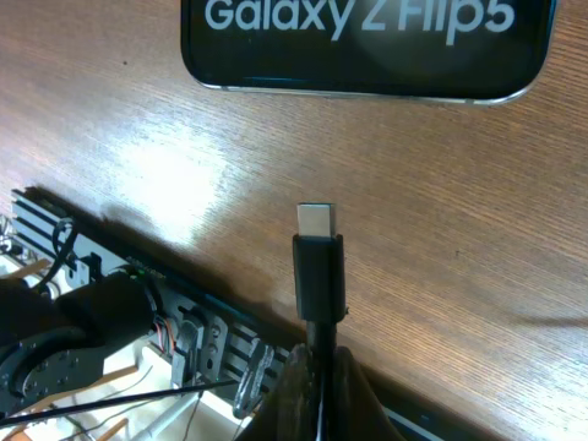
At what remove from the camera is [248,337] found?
0.338m

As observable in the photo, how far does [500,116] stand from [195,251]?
268 mm

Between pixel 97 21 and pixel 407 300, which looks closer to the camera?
pixel 407 300

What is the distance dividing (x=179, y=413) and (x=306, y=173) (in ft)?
5.483

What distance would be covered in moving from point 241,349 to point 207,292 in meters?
0.061

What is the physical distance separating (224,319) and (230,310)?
0.051 ft

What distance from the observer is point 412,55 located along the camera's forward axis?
6.8 cm

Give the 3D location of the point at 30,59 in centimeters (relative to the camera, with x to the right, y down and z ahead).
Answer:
(-25.7, -15.8, 40.9)

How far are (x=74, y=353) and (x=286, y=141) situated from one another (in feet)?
0.680

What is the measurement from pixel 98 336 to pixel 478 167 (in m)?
0.296

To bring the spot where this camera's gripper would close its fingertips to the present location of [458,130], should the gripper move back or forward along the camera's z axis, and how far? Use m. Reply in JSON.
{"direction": "forward", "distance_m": 0.137}

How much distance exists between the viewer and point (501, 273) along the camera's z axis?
0.240 metres

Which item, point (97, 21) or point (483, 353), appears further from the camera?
point (97, 21)

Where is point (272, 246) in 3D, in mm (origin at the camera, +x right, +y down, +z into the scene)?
(-16, 21, 322)

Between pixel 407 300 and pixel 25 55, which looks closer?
pixel 407 300

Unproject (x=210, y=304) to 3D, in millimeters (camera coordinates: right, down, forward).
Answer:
(-70, 71, 346)

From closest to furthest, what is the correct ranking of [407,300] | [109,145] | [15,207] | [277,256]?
[407,300]
[277,256]
[109,145]
[15,207]

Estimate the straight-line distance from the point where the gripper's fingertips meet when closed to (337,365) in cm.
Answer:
1.6

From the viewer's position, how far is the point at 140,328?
346 millimetres

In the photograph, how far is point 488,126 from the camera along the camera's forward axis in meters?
0.223

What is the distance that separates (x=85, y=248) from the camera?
395 mm

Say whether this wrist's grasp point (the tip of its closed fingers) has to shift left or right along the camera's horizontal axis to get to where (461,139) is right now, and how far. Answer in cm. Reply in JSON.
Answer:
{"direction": "right", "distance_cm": 9.3}

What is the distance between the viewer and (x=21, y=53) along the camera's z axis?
413 mm

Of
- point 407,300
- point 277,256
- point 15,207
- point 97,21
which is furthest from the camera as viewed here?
point 15,207

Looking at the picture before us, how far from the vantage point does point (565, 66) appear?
0.197 m

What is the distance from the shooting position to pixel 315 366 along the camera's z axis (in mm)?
82

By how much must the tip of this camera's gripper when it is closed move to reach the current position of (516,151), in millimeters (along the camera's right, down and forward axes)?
(120, -75, 124)
